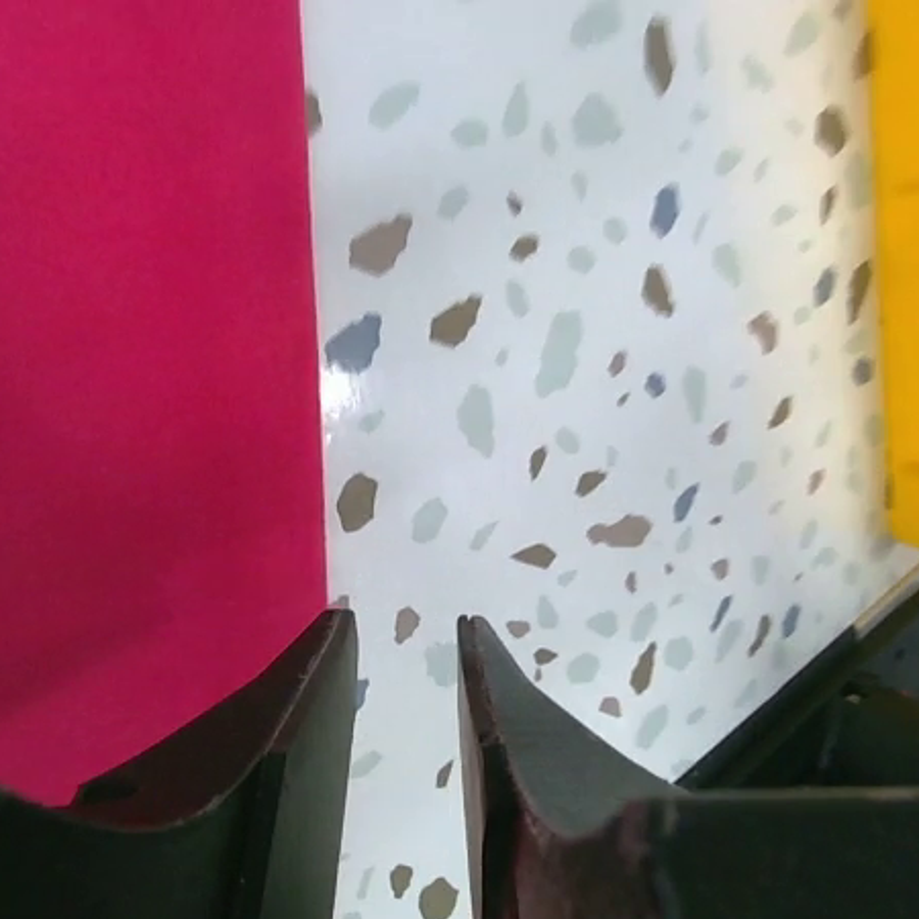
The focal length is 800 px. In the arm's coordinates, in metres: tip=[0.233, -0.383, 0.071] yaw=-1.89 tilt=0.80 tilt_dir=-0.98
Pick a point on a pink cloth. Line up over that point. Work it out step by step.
Pink cloth: at (52, 429)
Spot straight below the gripper: (276, 542)
Gap right in the picture ~ -0.050 m
Gap up in the picture ~ 0.032 m
Picture right, in the arm's axes = (cos(yaw), sin(yaw)) = (cos(-1.89), sin(-1.89)) = (-0.314, -0.949)
Picture up, in the arm's axes = (-sin(yaw), cos(yaw)) = (0.949, -0.314)
Move = gap right * picture right + gap up * picture up = -0.050 * (-0.314, -0.949) + 0.032 * (0.949, -0.314) = (0.046, 0.037) m
Goal = tip + move = (0.233, -0.383) + (0.046, 0.037) = (0.279, -0.346) m
Distance to move = sqrt(0.046**2 + 0.037**2) = 0.059 m
Lined up already (within 0.02 m)? 0.059 >= 0.02, so no
